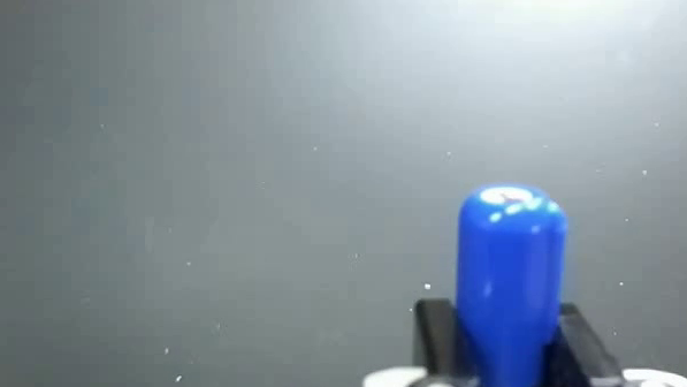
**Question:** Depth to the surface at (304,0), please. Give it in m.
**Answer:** 0.454

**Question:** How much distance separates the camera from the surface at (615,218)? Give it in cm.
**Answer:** 43.3

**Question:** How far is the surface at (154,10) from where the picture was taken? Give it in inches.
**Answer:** 16.9

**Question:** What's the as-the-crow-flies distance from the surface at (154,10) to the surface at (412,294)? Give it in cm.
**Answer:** 19.0

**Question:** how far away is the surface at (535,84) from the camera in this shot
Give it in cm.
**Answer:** 46.2

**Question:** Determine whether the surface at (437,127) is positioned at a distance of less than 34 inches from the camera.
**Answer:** yes

